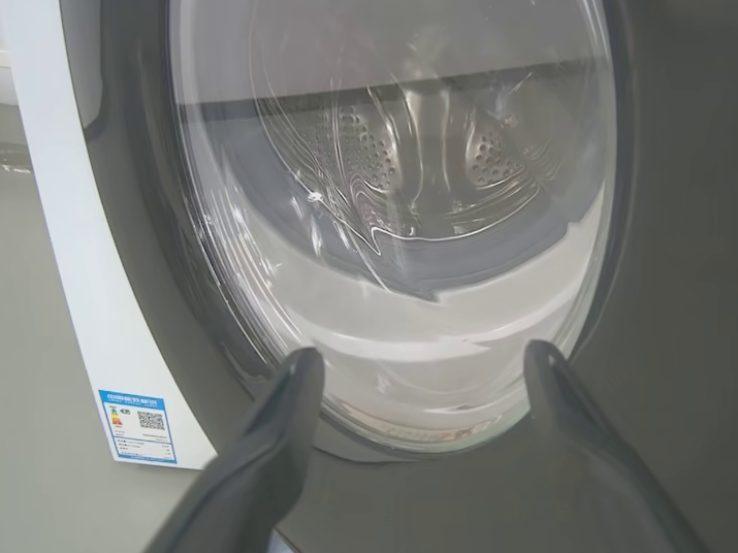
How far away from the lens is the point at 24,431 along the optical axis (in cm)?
64.8

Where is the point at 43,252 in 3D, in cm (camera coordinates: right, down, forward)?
(-56.7, -4.3, 96.3)

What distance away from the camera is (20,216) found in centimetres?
106.6

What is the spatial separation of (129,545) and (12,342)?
15.24 inches

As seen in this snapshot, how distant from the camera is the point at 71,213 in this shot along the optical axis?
0.435 meters

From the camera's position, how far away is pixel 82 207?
1.411ft

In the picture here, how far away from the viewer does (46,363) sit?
74.5 cm

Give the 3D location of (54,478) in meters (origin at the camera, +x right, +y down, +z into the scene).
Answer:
(-0.343, 0.222, 0.603)

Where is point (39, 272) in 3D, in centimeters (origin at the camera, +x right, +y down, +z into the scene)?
(-54.3, -0.7, 91.3)

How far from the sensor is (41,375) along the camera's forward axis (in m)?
0.728

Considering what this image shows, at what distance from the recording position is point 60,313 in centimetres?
83.1

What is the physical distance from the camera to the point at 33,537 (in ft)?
1.794

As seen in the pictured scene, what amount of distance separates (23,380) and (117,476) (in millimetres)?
217

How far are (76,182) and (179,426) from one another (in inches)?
10.75

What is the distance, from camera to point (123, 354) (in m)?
0.512

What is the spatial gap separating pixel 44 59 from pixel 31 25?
22 millimetres
